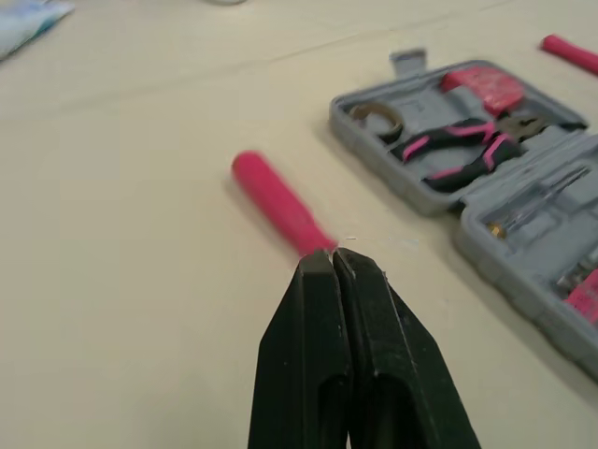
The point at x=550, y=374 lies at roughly 177 millimetres from the camera.
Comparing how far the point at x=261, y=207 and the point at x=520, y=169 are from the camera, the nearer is the point at x=261, y=207.
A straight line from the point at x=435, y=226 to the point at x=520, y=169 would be 81 millimetres long.
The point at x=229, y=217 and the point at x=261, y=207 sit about 19 millimetres from each other.
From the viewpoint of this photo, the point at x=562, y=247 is 220 millimetres away.
